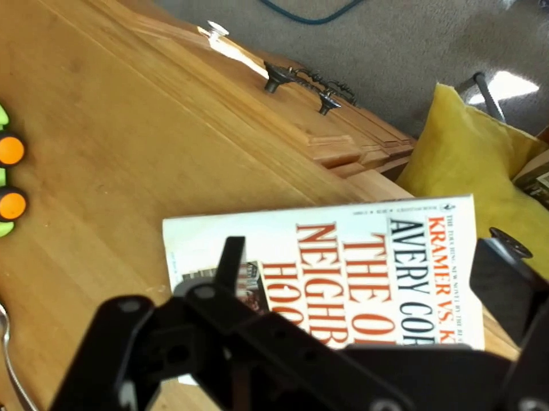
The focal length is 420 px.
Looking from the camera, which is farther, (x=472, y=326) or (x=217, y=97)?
(x=217, y=97)

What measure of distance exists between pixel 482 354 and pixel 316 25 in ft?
3.298

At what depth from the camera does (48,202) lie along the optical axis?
33.7 cm

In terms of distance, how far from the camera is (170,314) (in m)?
0.113

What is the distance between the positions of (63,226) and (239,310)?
277 millimetres

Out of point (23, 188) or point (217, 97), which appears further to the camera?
point (23, 188)

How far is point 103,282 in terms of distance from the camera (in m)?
0.323

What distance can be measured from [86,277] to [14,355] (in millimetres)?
137

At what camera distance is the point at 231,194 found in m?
0.260

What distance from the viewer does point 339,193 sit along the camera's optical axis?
23.7cm

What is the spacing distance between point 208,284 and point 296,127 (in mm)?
199

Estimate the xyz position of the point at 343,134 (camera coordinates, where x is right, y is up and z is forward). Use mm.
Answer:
(61, 63, 371)

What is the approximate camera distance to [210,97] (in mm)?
266

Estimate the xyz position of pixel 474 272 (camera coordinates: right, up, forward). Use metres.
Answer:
(0.075, -0.025, 0.157)

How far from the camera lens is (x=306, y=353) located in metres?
0.085

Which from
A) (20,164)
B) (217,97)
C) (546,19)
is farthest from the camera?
(546,19)

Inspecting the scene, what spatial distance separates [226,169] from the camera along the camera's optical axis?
0.850ft

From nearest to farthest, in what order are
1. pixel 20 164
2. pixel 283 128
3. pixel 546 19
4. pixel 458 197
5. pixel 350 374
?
pixel 350 374, pixel 458 197, pixel 283 128, pixel 20 164, pixel 546 19

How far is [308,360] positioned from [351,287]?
0.136m

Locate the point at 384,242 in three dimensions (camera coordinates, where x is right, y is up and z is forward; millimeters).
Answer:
(53, -18, 204)

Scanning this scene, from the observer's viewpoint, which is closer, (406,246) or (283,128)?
(406,246)

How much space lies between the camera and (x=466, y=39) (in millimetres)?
850

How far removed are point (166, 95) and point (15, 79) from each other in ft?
0.491
